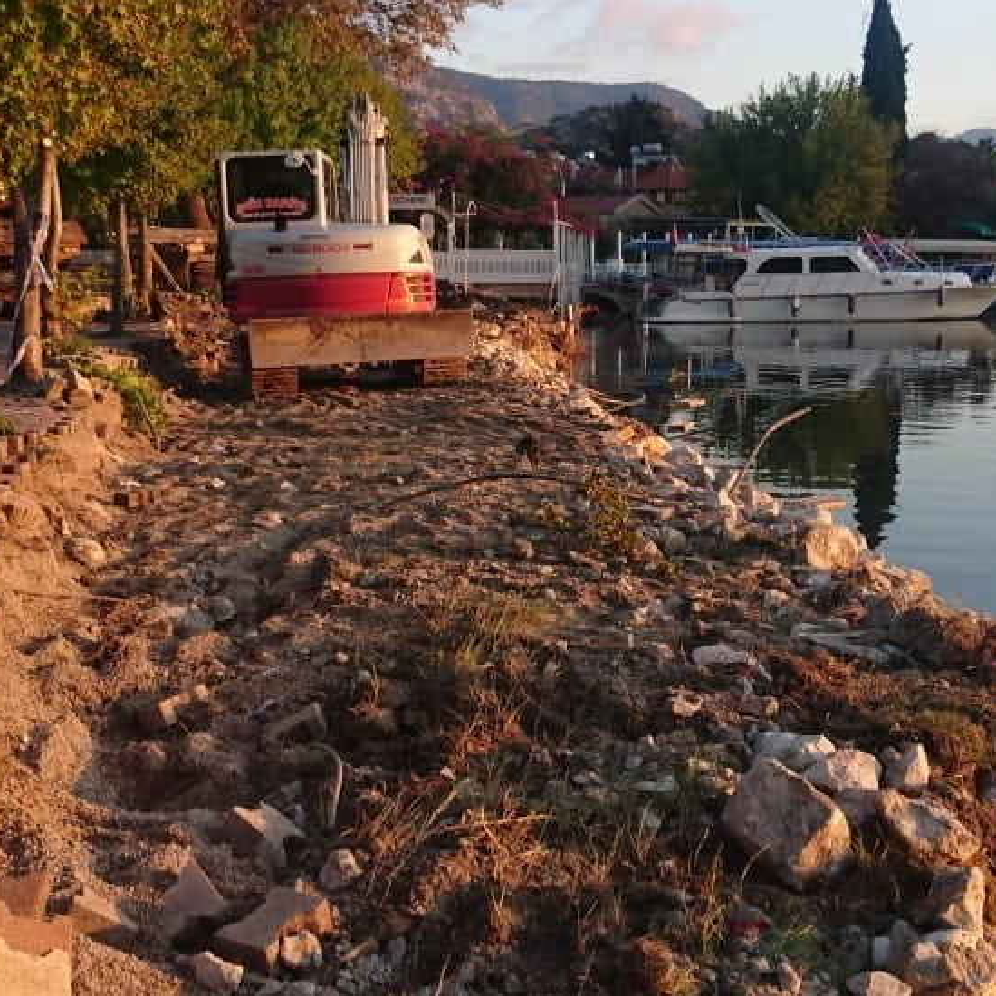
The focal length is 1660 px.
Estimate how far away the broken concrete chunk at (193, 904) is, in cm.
470.7
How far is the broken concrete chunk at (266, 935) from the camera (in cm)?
461.3
